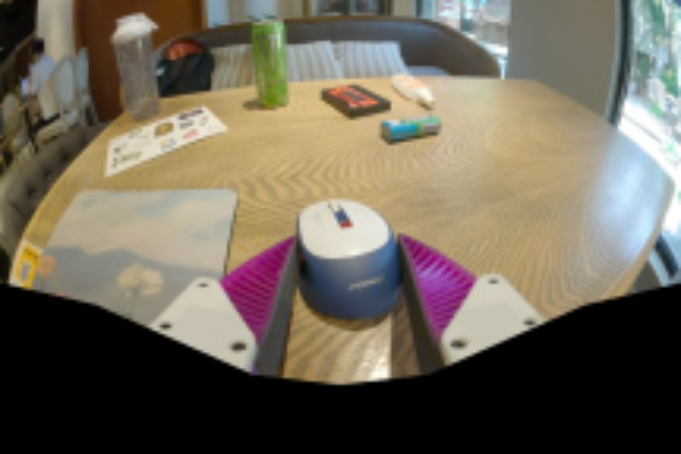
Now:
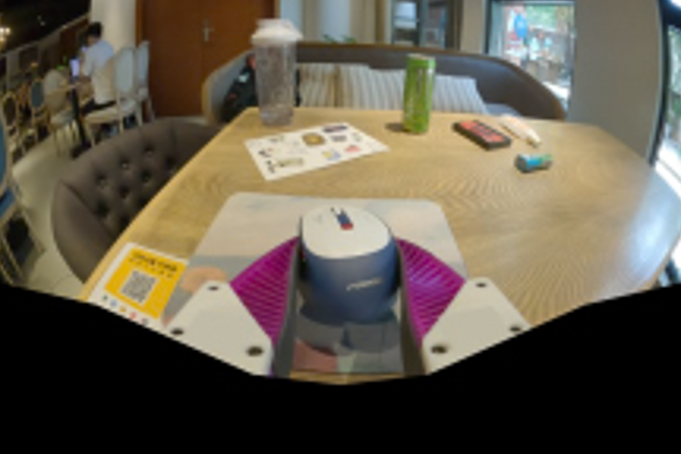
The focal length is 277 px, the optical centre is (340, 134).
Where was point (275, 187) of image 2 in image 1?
[108, 183]
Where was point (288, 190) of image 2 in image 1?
[115, 185]
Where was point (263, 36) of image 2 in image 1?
[121, 33]
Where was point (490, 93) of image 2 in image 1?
[414, 55]
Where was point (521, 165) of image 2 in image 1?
[386, 134]
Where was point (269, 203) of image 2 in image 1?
[97, 199]
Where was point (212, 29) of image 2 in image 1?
hidden
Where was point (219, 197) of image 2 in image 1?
[72, 196]
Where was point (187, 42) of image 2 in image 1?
hidden
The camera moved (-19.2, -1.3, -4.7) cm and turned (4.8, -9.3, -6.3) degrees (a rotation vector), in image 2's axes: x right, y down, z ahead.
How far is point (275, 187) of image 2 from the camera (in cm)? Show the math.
In image 1: (108, 183)
Lens distortion: too large to triangulate
Depth ≈ 35.9 cm
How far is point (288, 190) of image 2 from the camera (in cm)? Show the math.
In image 1: (115, 185)
Lens distortion: too large to triangulate
Depth ≈ 35.5 cm
